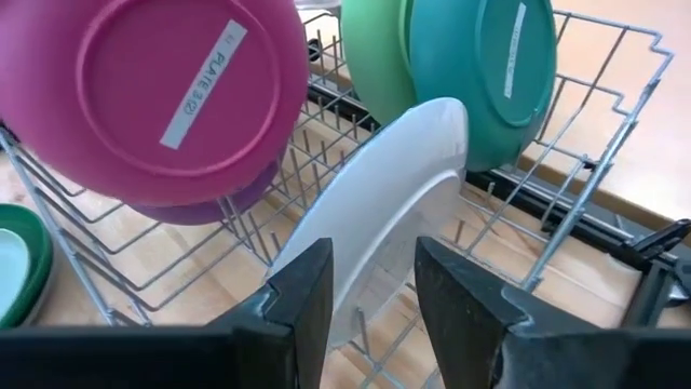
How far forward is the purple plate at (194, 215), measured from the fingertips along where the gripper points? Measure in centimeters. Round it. About 21 centimeters.
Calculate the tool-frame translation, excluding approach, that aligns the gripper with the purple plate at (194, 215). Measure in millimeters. 154 millimeters to the left and 79 millimeters down.
